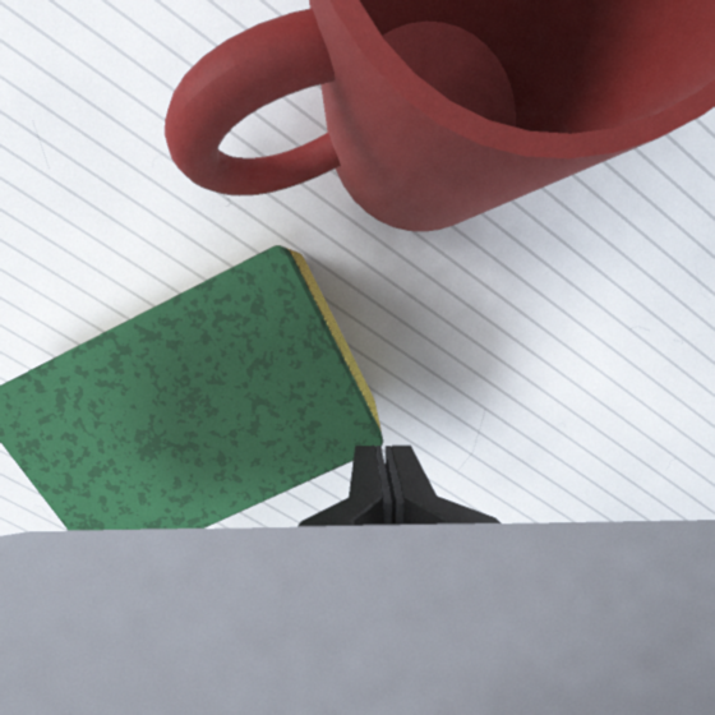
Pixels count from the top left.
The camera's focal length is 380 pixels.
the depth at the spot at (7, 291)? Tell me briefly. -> From where the picture was taken, the spot at (7, 291) is about 0.146 metres away.
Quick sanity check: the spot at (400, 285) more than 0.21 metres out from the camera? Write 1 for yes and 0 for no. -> 0
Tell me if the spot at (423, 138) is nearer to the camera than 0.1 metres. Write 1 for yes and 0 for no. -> 1
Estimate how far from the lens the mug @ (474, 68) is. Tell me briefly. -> The range from the camera to the mug @ (474, 68) is 0.130 metres.
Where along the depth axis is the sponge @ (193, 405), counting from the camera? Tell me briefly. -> Looking through the camera, the sponge @ (193, 405) is about 0.117 metres away.
